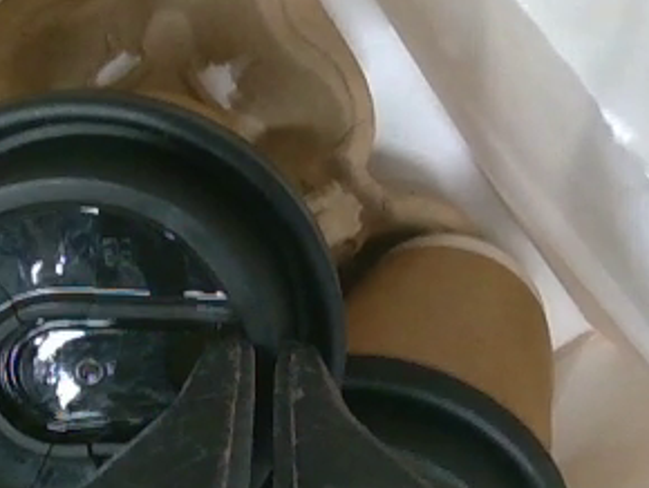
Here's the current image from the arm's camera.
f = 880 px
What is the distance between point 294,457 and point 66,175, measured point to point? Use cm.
6.3
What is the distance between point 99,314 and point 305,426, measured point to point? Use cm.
5.1
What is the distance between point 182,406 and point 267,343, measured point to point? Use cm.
3.2
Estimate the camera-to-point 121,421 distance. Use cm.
14.4
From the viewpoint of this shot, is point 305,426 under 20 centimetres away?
Yes
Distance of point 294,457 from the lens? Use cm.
9.0
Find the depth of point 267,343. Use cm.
13.7
